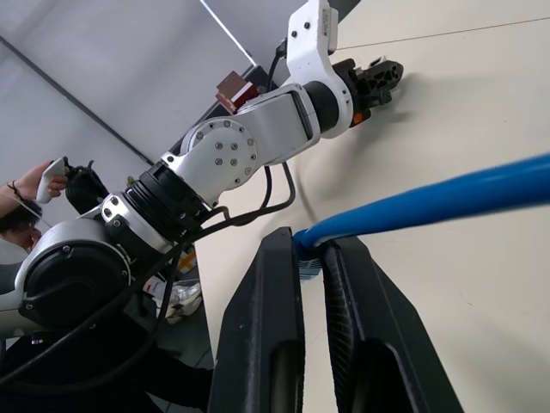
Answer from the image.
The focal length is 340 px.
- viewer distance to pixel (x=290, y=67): 314mm
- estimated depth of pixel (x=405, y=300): 67mm
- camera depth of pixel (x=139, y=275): 270mm
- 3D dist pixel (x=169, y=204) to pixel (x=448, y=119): 236mm
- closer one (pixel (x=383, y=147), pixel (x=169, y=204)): Pixel (x=169, y=204)
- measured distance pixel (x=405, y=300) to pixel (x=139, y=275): 244mm
